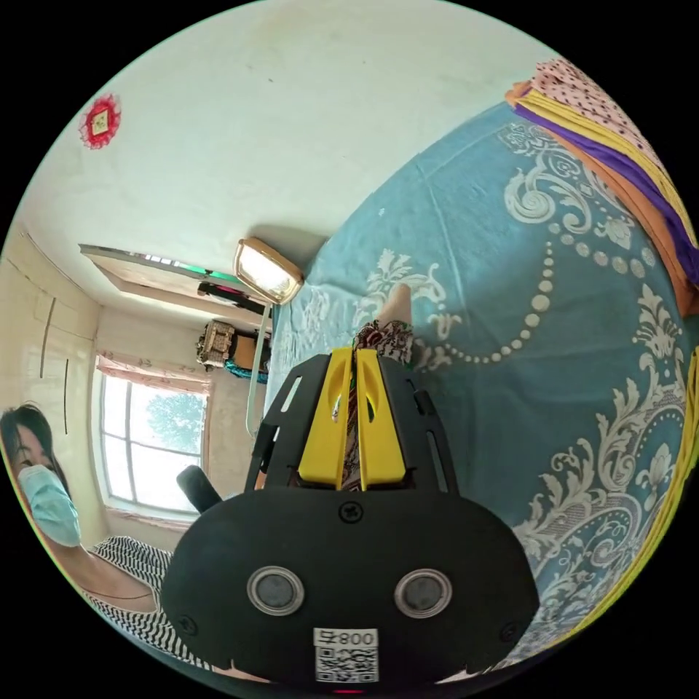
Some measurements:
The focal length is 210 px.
**For this image, is the camera closer to pixel (x=223, y=386) or not, when compared with pixel (x=290, y=186)? Write 1 for yes and 0 for no.**
0

**What depth does the camera see pixel (x=202, y=393) at?**
2.85 meters.

**Would you say pixel (x=373, y=292) is behind pixel (x=223, y=348), depth-wise, from the camera's view? Write 1 for yes and 0 for no.**
0

